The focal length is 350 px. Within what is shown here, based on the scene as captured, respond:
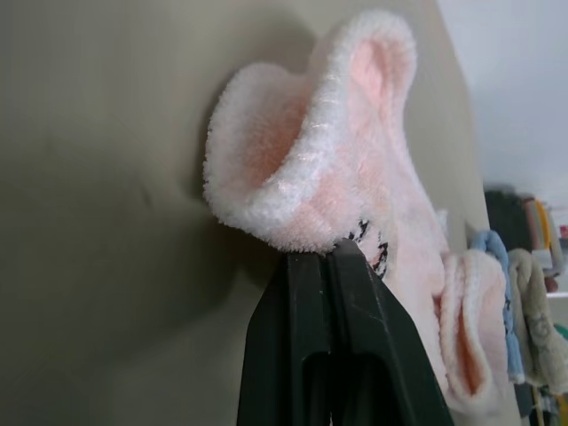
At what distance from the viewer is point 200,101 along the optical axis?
0.083 m

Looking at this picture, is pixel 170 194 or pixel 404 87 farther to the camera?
pixel 404 87

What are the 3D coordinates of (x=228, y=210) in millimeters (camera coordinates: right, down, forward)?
(-11, -1, 70)

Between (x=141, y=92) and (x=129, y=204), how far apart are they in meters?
0.024

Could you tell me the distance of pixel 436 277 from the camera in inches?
7.14

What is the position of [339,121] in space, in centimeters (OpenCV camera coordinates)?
(1.1, -1.9, 7.1)

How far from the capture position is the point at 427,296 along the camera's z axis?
0.172 m

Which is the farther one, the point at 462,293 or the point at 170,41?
the point at 462,293

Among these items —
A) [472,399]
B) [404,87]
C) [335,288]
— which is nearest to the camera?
[335,288]

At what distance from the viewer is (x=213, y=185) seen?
0.074 m

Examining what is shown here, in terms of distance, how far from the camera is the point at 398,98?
0.421 feet

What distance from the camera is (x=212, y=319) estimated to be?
7.9 centimetres

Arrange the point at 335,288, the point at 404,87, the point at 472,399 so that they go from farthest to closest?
the point at 472,399
the point at 404,87
the point at 335,288

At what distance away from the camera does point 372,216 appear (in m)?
0.101

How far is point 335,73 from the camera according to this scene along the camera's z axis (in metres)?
0.076

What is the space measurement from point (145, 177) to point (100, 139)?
1.1 cm

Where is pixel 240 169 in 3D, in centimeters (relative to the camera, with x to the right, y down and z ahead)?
(-0.9, -1.0, 7.5)

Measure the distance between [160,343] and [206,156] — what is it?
4.1cm

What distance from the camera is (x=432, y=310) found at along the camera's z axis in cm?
17.6

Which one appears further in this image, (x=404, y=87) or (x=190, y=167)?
(x=404, y=87)

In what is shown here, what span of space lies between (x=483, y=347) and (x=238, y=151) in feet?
0.611

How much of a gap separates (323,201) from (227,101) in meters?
0.033

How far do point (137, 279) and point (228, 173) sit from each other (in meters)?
0.028
